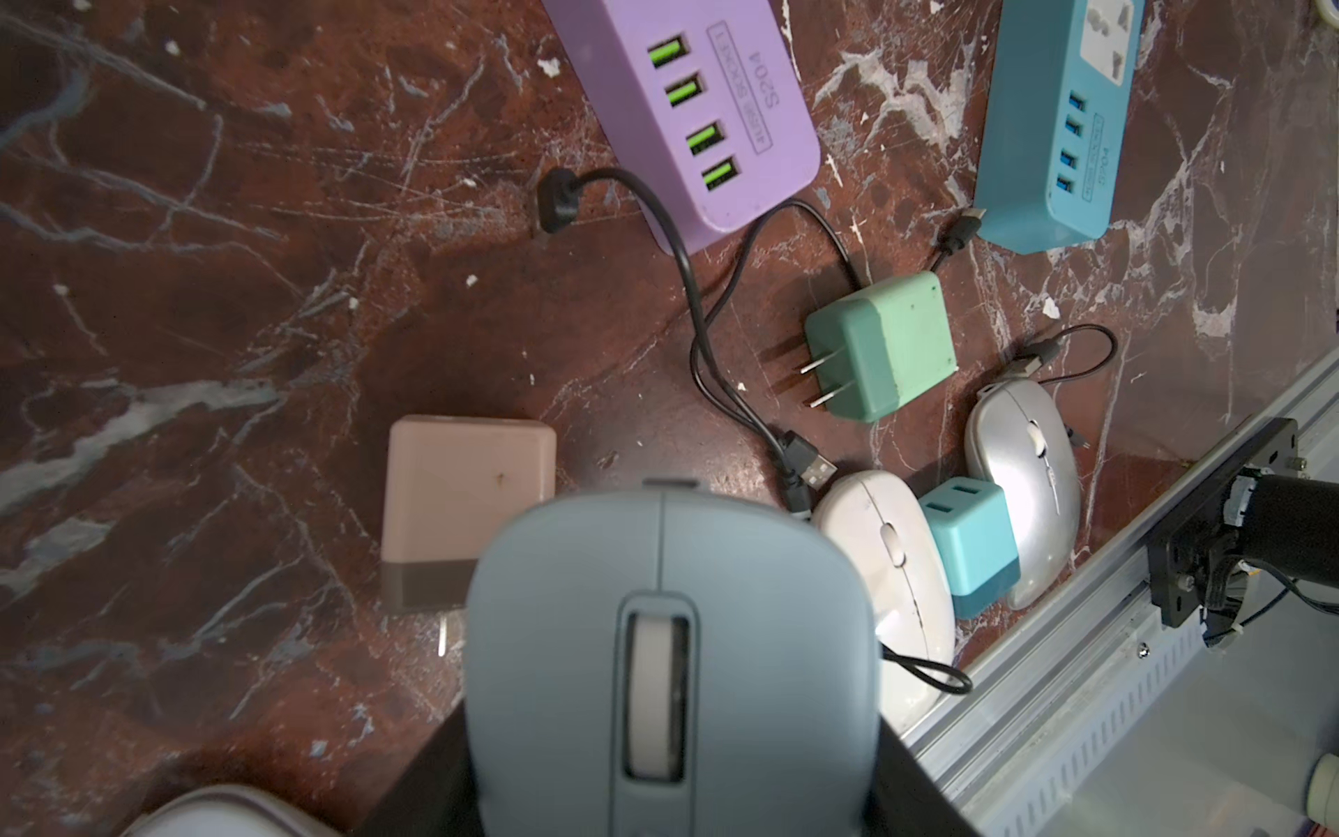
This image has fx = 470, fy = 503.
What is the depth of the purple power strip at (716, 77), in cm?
13.5
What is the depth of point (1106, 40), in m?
0.20
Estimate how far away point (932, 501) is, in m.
0.21
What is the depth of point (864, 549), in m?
0.18
